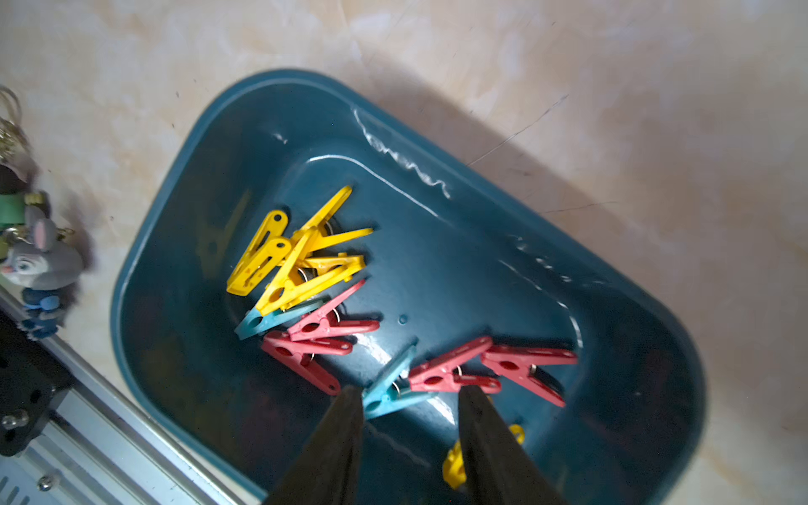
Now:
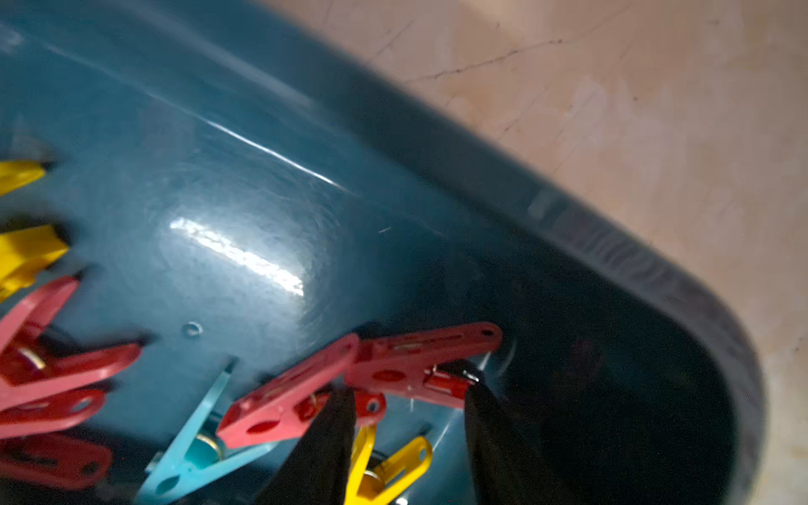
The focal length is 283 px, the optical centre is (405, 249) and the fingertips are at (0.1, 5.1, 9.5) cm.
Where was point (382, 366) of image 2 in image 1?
[505, 358]
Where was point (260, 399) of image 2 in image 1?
[432, 364]
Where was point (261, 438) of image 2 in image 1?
[432, 387]
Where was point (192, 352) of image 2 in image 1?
[399, 331]
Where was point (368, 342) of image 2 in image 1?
[495, 343]
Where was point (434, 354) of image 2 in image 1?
[535, 359]
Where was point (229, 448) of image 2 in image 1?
[411, 391]
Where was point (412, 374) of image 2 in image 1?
[522, 368]
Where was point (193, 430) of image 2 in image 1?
[391, 376]
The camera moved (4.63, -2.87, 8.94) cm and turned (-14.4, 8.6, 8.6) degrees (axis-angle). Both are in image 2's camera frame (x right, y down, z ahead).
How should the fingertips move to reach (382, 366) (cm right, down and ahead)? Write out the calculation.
Match in image 1: (505, 358)
Lens distortion: small
Without the rotation = (505, 358) rotated by (14.4, -8.6, -8.6) degrees = (464, 268)
Disparity in y = 268 - 366 = -98 px
Pixels from centre = 268 - 249 = 19 px
Depth = (focal length · move down - pixels from centre · move ahead) / disparity = (283 · (-2.87) - 19 · 8.94) / (-98) = (-812.21 - 169.86) / (-98) = -982.07 / (-98) = 10.0 cm
Right of the camera ≈ -0.8 cm
Down from the camera ≈ 3.9 cm
Offset = (right, down, depth) - fingertips = (-0.8, 3.9, 10.0) - (0.1, 5.1, 9.5) = (-0.9, -1.2, 0.5) cm
Between the fingers? maybe
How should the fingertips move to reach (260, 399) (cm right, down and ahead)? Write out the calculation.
Match in image 1: (432, 364)
Lens distortion: small
Without the rotation = (432, 364) rotated by (14.4, -8.6, -8.6) degrees = (400, 285)
Disparity in x = 400 - 260 = 140 px
Pixels from centre = 400 - 405 = -5 px
Depth = (focal length · move right - pixels from centre · move ahead) / disparity = (283 · 4.63 - (-5) · 8.94) / 140 = (1310.29 - (-44.7)) / 140 = 1354.99 / 140 = 9.7 cm
Right of the camera ≈ -4.9 cm
Down from the camera ≈ 4.8 cm
Offset = (right, down, depth) - fingertips = (-4.9, 4.8, 9.7) - (0.1, 5.1, 9.5) = (-5.0, -0.3, 0.2) cm
Between the fingers? no
